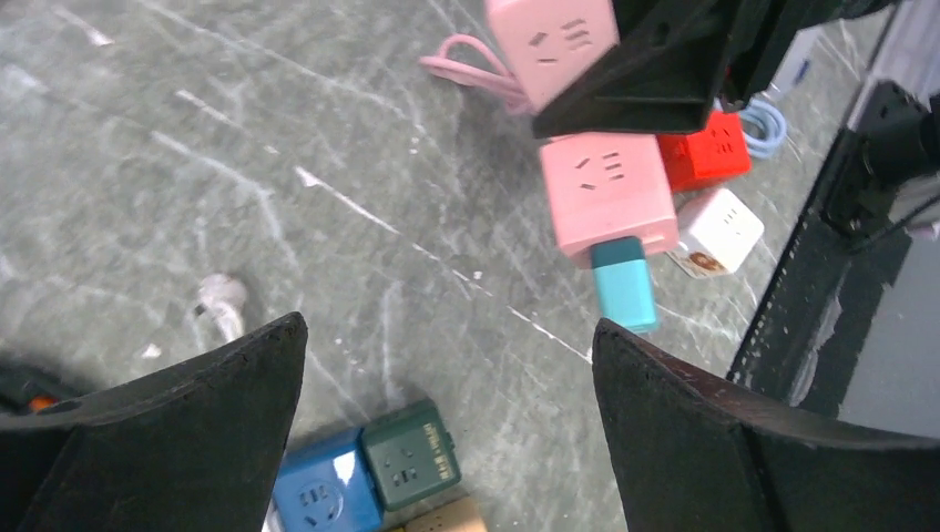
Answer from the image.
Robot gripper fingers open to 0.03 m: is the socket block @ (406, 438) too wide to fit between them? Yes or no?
yes
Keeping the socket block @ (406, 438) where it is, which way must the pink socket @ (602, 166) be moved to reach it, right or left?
left
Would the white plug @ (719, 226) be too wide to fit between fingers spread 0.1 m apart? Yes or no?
no
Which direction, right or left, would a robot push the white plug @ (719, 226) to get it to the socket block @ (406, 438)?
left
